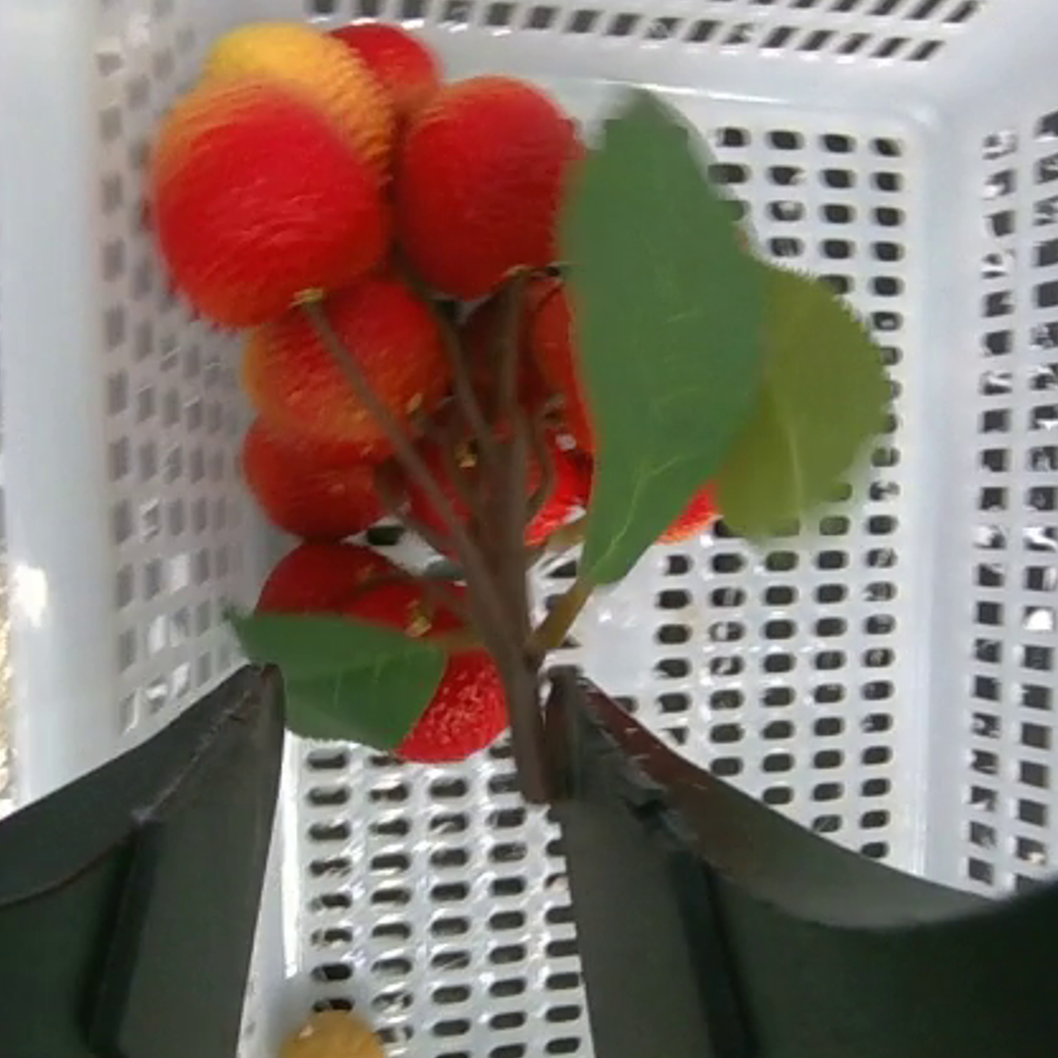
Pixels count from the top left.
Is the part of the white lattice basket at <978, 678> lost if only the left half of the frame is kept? yes
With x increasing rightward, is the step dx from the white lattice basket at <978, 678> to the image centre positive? no
